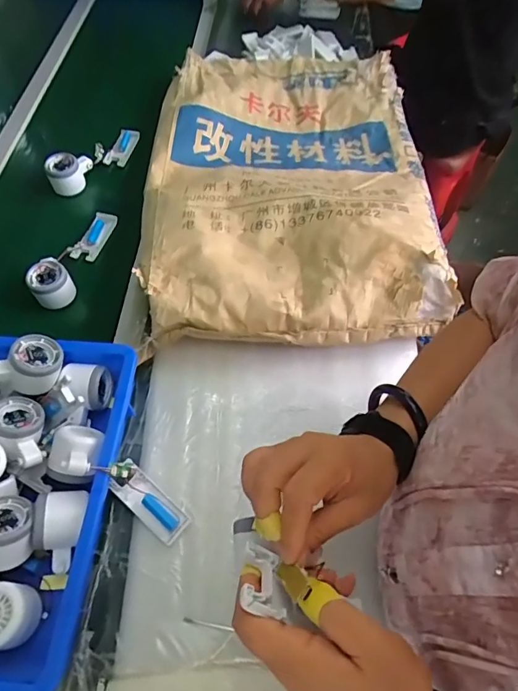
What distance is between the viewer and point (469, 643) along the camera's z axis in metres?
0.26

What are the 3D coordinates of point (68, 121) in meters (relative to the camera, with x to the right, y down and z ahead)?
(-0.500, -0.589, 1.172)

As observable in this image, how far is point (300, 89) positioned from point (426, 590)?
98.3cm

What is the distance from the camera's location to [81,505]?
0.49m

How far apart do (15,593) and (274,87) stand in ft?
3.20

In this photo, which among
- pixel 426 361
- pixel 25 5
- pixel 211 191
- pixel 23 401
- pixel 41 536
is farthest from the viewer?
pixel 25 5

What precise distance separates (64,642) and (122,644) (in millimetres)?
67

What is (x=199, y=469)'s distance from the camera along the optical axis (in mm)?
548

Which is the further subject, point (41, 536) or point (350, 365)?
point (350, 365)

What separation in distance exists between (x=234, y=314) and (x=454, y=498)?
37.9cm

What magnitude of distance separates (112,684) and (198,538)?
0.15 meters

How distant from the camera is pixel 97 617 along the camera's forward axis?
48.4 centimetres

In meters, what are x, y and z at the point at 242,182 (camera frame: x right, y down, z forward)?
(-0.028, -0.266, 0.728)

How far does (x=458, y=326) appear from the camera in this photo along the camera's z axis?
418 millimetres

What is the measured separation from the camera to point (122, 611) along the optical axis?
18.91 inches

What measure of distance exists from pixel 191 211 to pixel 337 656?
23.39 inches

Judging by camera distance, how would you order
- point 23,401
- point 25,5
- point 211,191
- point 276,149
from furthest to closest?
point 25,5, point 276,149, point 211,191, point 23,401

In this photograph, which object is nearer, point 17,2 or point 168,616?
point 168,616

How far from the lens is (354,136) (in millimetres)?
886

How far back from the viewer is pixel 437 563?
0.29 meters

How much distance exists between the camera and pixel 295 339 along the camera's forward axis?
2.030 feet

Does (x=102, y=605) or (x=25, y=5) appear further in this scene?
(x=25, y=5)

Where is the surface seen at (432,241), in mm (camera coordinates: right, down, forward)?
(255, -152, 655)
